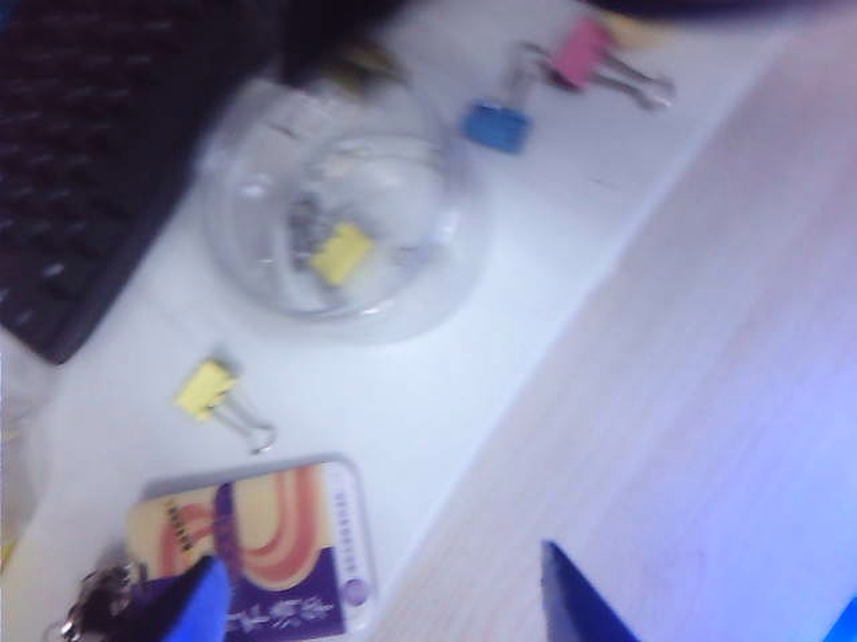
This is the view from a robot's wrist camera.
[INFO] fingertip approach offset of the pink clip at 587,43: 215 mm.
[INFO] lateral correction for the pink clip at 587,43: Right.
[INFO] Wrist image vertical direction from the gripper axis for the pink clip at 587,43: Up.
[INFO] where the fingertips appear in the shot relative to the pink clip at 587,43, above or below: Below.
